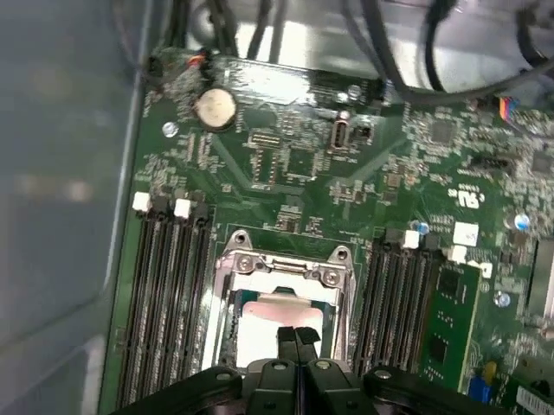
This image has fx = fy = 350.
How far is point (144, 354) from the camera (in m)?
0.185
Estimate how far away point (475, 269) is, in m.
0.156
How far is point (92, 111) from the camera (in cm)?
14.0
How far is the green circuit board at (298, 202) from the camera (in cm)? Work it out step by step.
Physical size ≈ 22.7 cm
Opposite edges: (135, 158), (532, 266)
Size in pixels = √((532 - 135)² + (266 - 158)²) = 411 px
Distance from the camera = focal length × physical size / size in pixels = 350 × 22.7 / 411 = 19.3 cm
